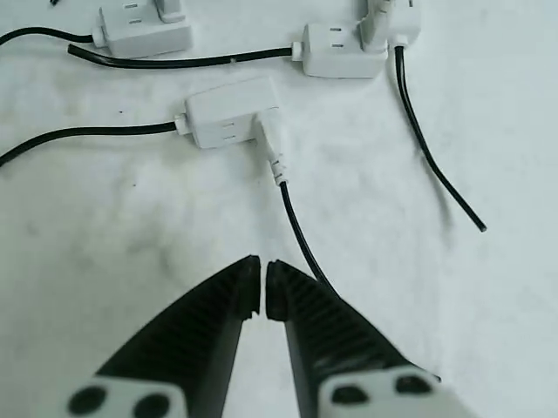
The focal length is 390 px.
Q: How far is the white two-prong plug at <271, 140> from where the picture was taken, in centimeters? No need to be exact. Tell me briefly.
A: The camera is 21 cm from the white two-prong plug at <271, 140>.
Q: Which has the lower depth value, the surface at <123, 29> or the surface at <488, 376>? Tell me briefly.
A: Pretty sure it's the surface at <488, 376>.
Q: the depth at the surface at <545, 247>, in centimeters? No need to be exact. Tell me briefly.
A: About 22 cm from the camera.
